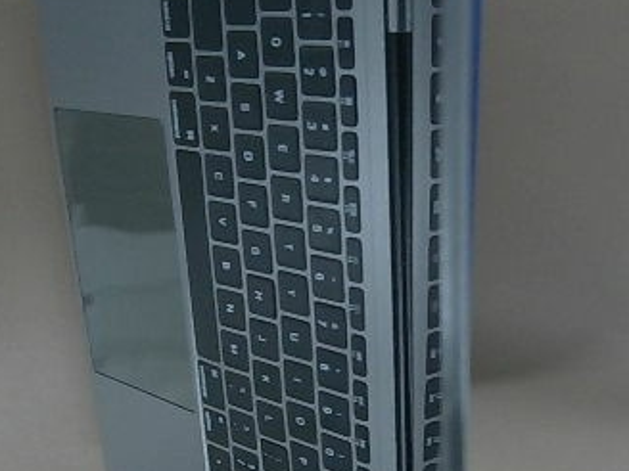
**Tell me whether point <300, 35> is closer to the camera than point <81, 269>. Yes or no?**
yes

**Tell me whether point <562, 437> is closer to the camera than point <261, 422>. Yes or no?**
no

**What's the straight distance from point <300, 35> over to point <480, 341>?**
8.1 in

